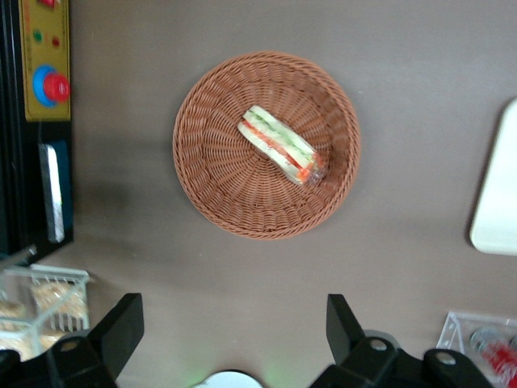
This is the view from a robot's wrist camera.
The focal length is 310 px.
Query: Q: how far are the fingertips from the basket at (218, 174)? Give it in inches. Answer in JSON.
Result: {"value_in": 15.9}
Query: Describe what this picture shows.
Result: A wrapped sandwich sits in a round wicker basket on a grey surface, with a black machine with a yellow control panel, a white crate of packaged items and a clear container around the edges and dark gripper fingers at the bottom.
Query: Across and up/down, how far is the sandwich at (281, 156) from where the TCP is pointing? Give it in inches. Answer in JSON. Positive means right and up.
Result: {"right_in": 1.7, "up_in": 2.5}
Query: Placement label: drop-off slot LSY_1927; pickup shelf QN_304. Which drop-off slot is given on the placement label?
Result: LSY_1927
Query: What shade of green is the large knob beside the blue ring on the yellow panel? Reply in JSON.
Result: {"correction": "The knob beside the blue ring is not green", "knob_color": "red"}
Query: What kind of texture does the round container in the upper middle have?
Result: A woven wicker texture
